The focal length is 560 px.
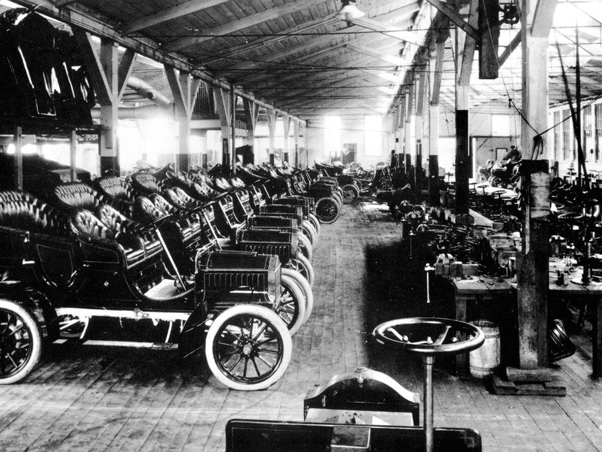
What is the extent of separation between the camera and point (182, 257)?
222 inches

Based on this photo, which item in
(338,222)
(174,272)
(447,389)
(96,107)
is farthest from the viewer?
(96,107)

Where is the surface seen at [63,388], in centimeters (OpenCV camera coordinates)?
(-180, 123, 431)

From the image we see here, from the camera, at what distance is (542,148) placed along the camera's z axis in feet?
14.3

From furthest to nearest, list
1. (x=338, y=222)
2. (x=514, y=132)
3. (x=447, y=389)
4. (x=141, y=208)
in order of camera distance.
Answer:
(x=514, y=132)
(x=338, y=222)
(x=141, y=208)
(x=447, y=389)

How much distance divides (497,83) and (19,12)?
72.9 ft

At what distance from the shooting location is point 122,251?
4.71 meters

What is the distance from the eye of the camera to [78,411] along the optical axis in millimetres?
3917

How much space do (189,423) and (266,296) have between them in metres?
1.19

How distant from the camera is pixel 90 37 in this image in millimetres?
8639

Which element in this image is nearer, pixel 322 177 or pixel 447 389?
pixel 447 389

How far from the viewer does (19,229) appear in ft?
17.0

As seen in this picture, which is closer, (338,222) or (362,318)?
(362,318)

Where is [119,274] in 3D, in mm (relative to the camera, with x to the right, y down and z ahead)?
(-1512, 403, 4728)

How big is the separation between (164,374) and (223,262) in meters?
1.02

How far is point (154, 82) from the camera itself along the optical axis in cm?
2272

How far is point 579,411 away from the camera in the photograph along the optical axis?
3.82m

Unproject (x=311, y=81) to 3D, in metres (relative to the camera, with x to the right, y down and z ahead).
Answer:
(0.42, -5.65, 22.03)

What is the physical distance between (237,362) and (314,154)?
36.6 m

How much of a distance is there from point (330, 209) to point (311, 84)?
403 inches

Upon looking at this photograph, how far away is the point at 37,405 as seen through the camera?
13.2ft

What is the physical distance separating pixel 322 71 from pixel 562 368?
56.9 feet
